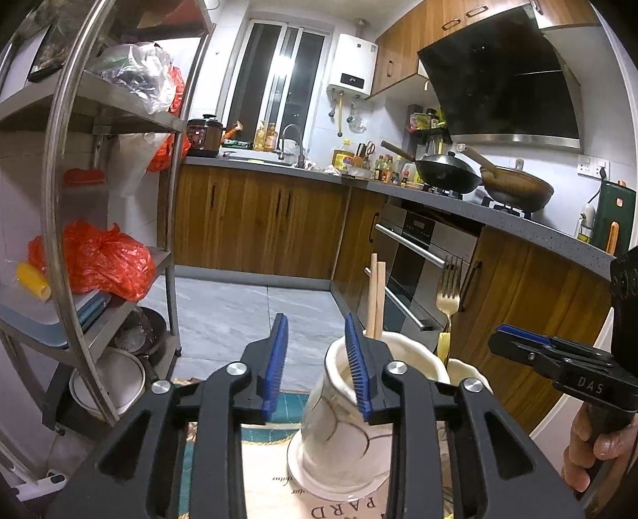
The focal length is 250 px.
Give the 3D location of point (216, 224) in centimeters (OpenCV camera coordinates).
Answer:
(-62.9, -21.8, 145.5)

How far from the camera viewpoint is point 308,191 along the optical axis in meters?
1.510

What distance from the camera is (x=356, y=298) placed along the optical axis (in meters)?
1.347

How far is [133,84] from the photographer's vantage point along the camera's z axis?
284 millimetres

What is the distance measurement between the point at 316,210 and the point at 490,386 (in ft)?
4.404

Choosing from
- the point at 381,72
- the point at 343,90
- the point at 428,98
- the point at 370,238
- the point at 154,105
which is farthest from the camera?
the point at 343,90

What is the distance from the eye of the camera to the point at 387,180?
171.4cm

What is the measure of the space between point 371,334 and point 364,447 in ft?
0.264

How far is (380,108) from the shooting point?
173.8 cm

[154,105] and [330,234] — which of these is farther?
[330,234]

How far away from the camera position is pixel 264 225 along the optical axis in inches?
60.03

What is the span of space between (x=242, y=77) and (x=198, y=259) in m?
1.610

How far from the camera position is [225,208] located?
1.434 metres

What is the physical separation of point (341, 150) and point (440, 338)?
1908 millimetres

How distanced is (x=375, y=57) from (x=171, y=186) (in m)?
1.982

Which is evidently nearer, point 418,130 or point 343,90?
point 418,130

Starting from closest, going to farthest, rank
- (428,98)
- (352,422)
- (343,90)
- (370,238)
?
(352,422) → (370,238) → (428,98) → (343,90)

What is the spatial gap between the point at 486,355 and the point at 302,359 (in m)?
0.797

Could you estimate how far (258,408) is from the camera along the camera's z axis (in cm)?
6.4

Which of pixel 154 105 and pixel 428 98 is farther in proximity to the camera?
pixel 428 98

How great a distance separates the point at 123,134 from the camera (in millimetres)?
585

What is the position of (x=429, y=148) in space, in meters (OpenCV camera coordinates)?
(0.790, -0.784, 1.547)

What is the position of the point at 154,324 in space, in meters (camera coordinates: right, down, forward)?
(-0.621, 0.245, 0.785)
